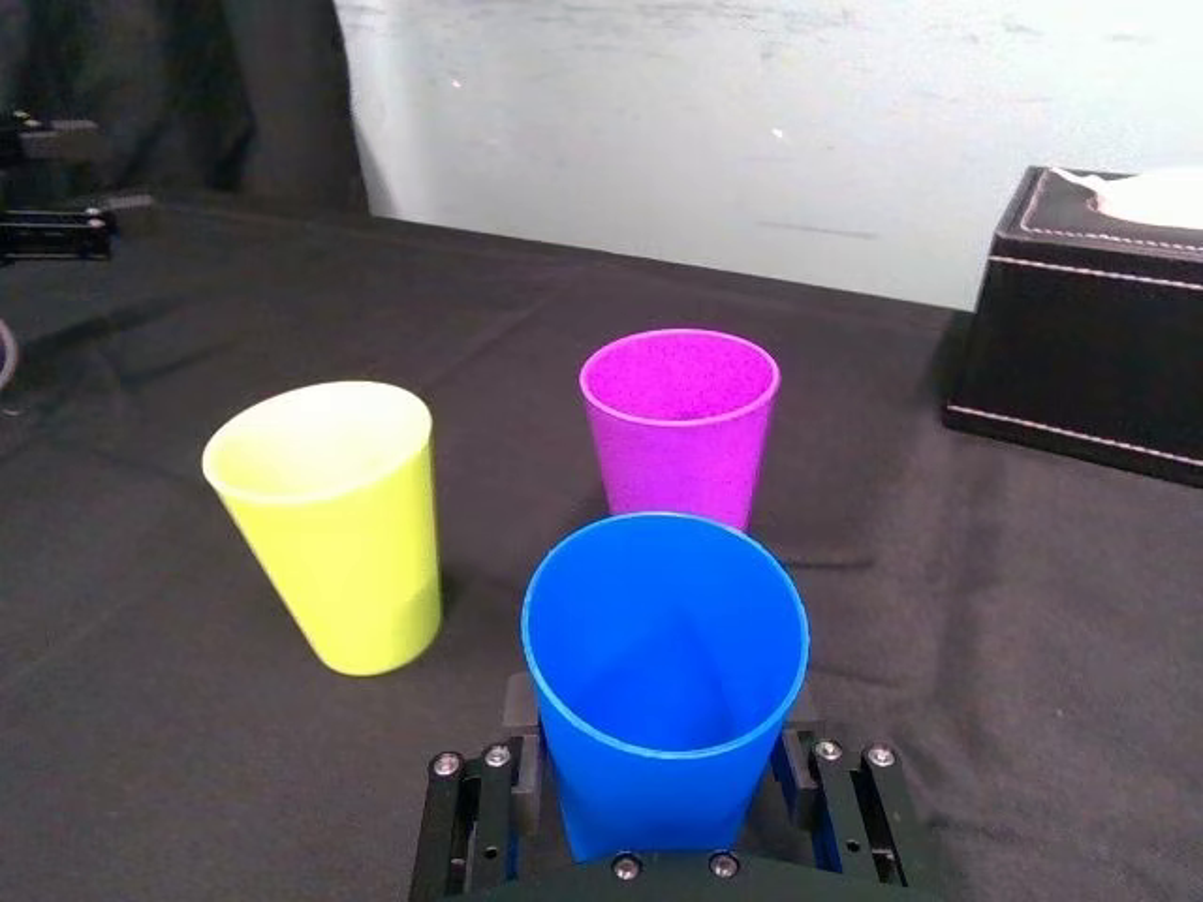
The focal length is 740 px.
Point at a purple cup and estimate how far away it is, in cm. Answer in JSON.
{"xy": [679, 399], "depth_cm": 27.9}
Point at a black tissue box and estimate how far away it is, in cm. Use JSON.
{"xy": [1083, 352], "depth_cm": 30.9}
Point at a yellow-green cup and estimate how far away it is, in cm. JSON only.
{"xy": [320, 470], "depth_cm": 24.8}
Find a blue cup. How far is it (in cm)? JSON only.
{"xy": [666, 634], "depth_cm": 18.0}
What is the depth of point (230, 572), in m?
0.291
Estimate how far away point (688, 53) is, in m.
0.724
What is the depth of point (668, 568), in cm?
17.3
